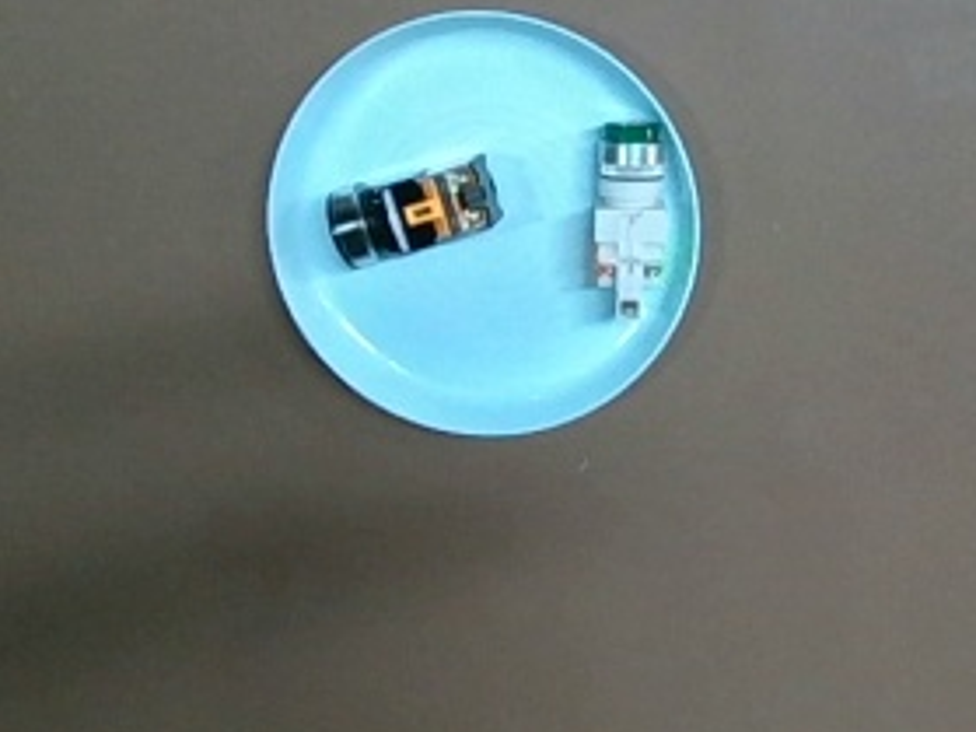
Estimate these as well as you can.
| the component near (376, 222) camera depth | 22.3 in. |
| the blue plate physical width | 7.3 in. |
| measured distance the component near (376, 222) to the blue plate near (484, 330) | 2.8 in. |
